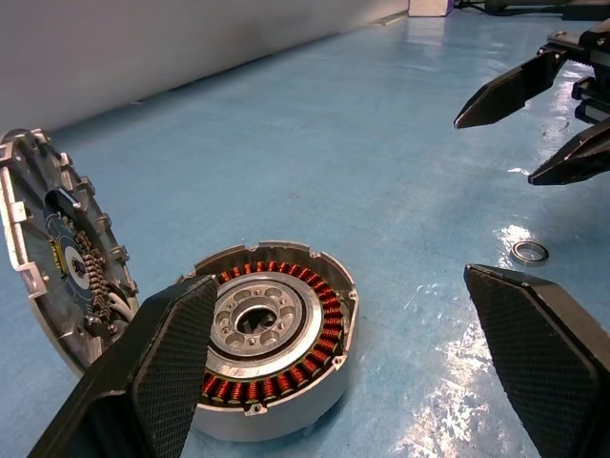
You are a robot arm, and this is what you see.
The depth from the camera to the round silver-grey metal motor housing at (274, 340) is 159 millimeters.
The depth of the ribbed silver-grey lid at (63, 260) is 111 millimeters.
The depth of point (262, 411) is 131 millimeters.
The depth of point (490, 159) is 310 millimeters.
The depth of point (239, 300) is 175 millimeters.
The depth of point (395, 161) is 318 millimeters.
